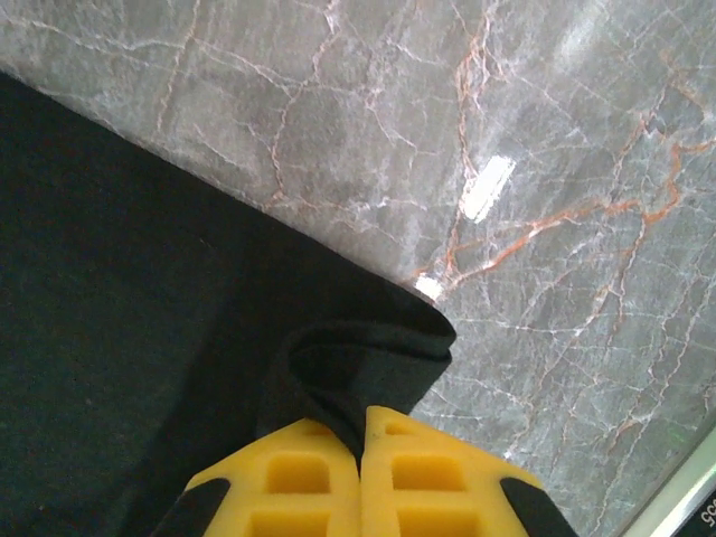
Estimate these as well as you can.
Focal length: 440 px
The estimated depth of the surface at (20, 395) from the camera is 5.3 inches.
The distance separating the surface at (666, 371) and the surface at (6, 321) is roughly 8.9 inches.
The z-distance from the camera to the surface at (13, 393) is 5.3 inches.
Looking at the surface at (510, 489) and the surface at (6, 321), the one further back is the surface at (6, 321).
